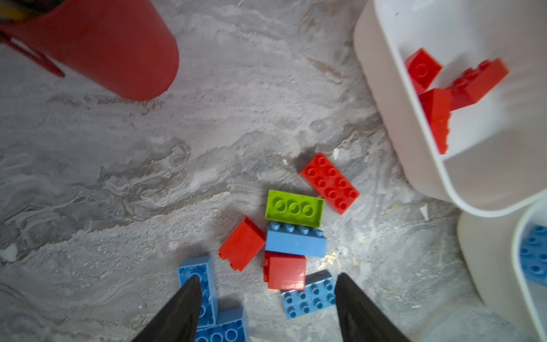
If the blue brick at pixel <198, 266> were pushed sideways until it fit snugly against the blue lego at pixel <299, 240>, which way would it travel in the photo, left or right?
right
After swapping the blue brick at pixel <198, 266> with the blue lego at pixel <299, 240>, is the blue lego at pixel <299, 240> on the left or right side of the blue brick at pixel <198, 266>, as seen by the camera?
left
